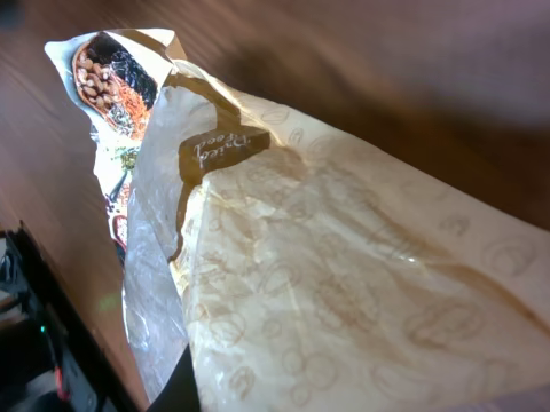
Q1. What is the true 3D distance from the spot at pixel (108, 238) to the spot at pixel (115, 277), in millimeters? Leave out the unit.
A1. 37

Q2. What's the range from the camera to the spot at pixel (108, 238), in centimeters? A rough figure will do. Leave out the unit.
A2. 32

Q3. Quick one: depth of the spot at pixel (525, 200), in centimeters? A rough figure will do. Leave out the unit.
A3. 14

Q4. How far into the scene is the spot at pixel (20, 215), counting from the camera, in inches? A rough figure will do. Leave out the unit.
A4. 18

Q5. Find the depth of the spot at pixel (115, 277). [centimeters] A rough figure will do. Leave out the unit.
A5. 33

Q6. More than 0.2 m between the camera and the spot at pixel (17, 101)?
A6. yes

